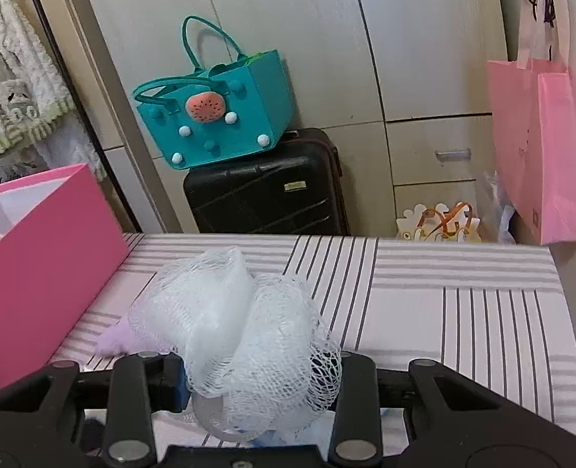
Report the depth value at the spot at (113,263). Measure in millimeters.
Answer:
359 mm.
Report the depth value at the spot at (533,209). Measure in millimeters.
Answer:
531 mm.
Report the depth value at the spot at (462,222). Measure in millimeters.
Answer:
972 mm.
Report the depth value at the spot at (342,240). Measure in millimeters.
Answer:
329 mm.
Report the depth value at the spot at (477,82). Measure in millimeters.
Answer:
827 mm.
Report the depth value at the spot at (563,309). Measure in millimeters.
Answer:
212 mm.
